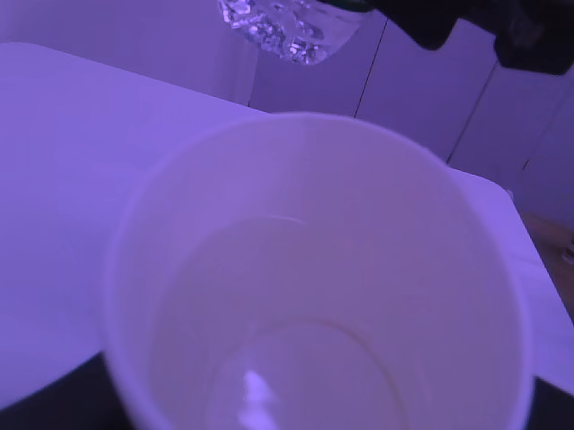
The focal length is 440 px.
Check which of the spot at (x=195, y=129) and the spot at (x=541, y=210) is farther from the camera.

the spot at (x=541, y=210)

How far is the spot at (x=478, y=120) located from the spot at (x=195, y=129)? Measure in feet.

roughly 4.7 ft

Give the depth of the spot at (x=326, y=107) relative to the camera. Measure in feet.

roughly 5.1 ft

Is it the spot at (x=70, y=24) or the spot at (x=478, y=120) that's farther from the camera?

the spot at (x=478, y=120)

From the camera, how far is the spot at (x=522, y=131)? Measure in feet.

roughly 5.4 ft

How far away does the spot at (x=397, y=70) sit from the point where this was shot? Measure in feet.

roughly 4.8 ft

